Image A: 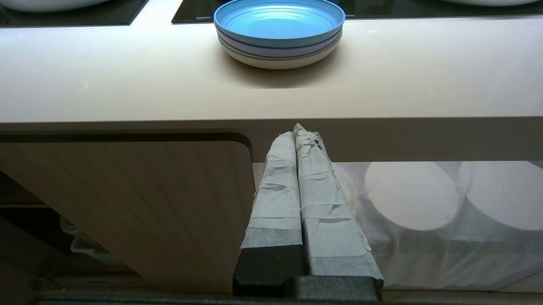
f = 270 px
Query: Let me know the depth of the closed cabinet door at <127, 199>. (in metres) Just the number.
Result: 0.481
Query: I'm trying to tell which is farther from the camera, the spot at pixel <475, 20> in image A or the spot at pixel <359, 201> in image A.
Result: spot at pixel <359, 201> in image A
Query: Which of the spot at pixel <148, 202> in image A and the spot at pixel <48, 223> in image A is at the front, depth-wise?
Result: spot at pixel <148, 202> in image A
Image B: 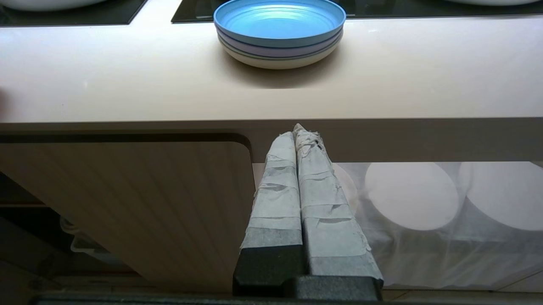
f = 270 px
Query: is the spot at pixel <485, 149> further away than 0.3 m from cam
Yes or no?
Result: yes
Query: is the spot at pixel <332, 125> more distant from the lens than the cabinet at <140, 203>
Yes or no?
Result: no
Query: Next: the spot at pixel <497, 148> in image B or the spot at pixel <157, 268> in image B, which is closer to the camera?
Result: spot at pixel <497, 148> in image B
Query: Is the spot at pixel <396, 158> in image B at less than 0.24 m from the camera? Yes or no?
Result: no
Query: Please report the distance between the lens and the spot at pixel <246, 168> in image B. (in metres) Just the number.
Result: 0.397
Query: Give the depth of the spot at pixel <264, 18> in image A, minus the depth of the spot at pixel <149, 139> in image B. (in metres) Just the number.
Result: 0.103
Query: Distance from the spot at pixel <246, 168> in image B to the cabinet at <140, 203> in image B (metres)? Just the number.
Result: 0.231
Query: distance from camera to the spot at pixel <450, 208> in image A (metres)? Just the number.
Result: 0.696
